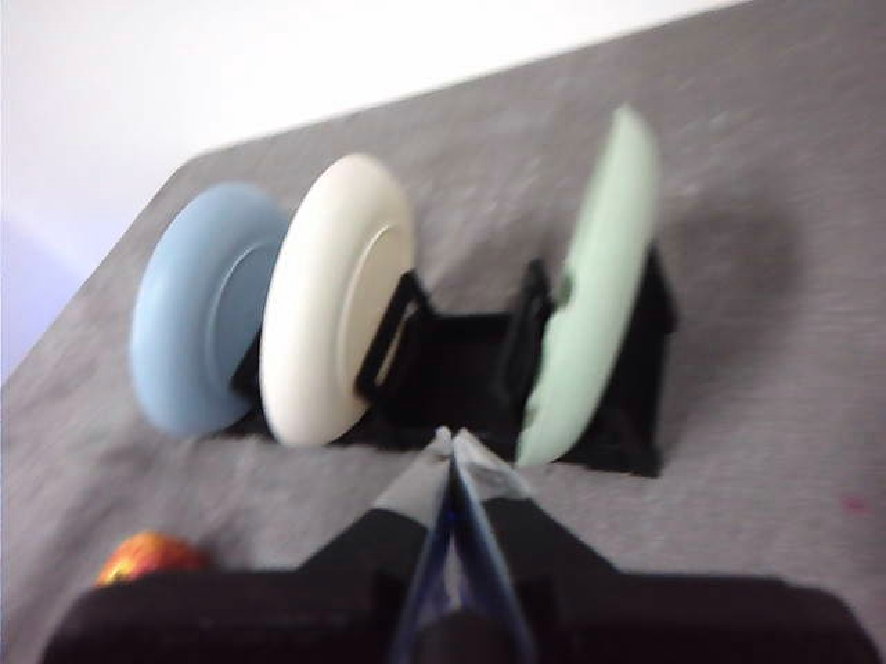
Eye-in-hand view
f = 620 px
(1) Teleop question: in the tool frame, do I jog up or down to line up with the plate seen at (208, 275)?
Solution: down
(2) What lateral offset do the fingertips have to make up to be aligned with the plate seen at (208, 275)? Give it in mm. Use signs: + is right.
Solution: -161
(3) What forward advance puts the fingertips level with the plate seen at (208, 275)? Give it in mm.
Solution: 283
